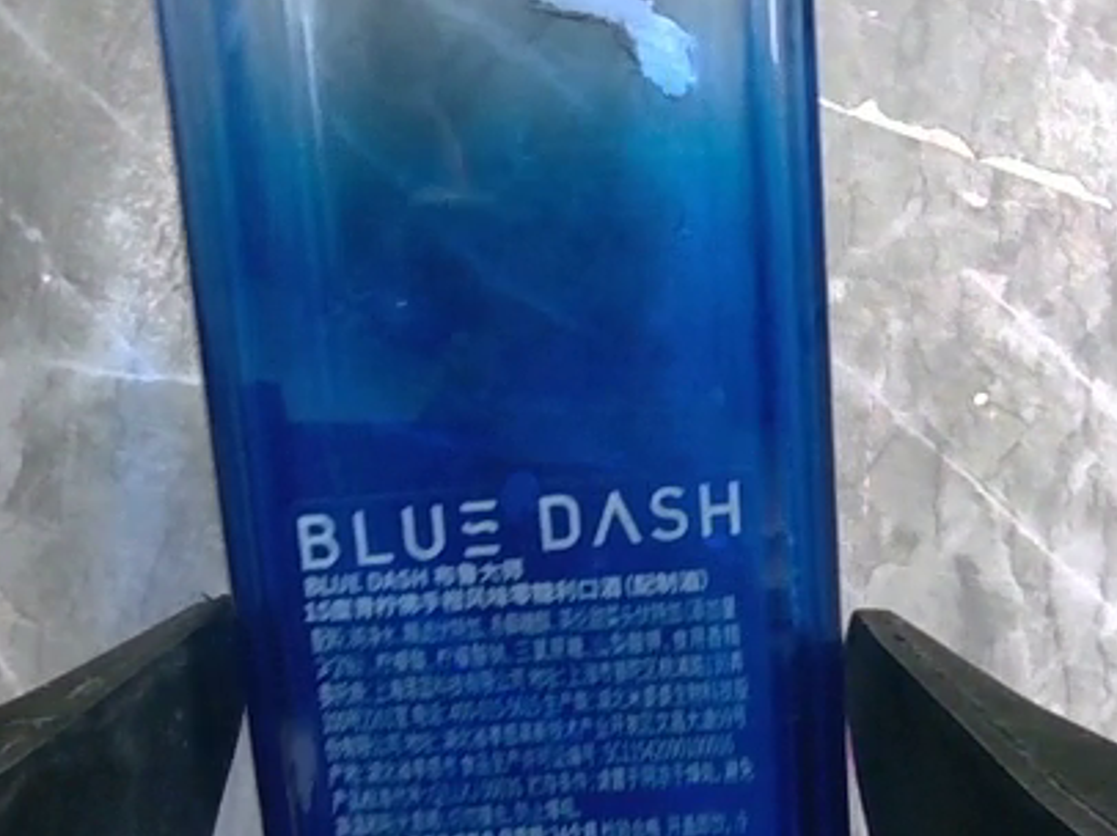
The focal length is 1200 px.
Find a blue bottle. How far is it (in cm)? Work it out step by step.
Location: (491, 15)
Edges: (225, 506), (829, 480)
Span in the image = sqrt((829 - 225)**2 + (506 - 480)**2) = 605 px
Real span ~ 5.7 cm
Depth = focal length * real span / span in the image = 1200 * 5.7 / 605 = 11.3 cm
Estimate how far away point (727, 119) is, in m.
0.11
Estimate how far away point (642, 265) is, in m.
0.11
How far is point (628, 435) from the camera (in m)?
0.11
